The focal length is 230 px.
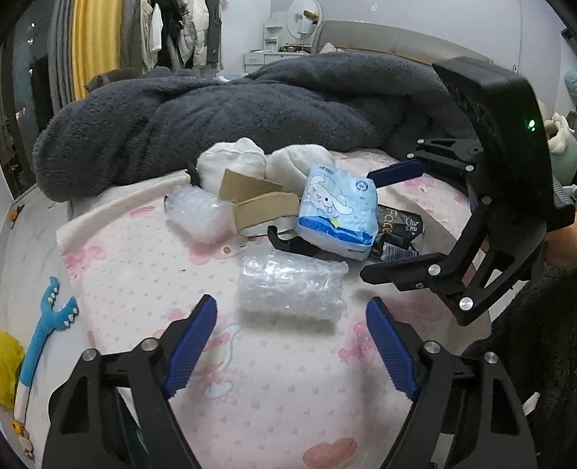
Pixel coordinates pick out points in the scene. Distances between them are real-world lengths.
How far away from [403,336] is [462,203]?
292 mm

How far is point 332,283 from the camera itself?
123mm

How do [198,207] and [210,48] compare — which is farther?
[210,48]

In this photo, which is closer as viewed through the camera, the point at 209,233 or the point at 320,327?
the point at 320,327

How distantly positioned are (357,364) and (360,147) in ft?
1.141

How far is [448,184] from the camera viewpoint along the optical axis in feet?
0.994

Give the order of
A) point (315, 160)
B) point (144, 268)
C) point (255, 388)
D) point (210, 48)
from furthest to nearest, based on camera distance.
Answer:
point (210, 48) > point (315, 160) > point (144, 268) > point (255, 388)

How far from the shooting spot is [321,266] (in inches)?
5.10

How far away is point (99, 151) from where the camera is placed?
0.192 m

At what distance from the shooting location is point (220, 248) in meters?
0.171

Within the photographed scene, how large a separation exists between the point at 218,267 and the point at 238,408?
95mm

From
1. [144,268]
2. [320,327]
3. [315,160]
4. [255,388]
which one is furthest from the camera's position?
[315,160]

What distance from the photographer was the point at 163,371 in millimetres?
62

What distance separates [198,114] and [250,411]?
12.64 inches

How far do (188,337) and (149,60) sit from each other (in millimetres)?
1877

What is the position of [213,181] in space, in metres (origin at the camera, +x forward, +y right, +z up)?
(0.205, -0.069, 0.049)

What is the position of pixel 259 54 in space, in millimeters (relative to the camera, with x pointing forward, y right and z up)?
(1835, -297, 1839)

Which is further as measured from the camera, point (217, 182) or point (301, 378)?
point (217, 182)

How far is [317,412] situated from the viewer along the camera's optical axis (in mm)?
96

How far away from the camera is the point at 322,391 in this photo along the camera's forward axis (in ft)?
0.340

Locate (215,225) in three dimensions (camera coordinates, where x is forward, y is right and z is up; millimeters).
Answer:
(163, -53, 7)

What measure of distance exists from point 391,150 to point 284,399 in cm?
40.2

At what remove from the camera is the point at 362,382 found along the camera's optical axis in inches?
4.19
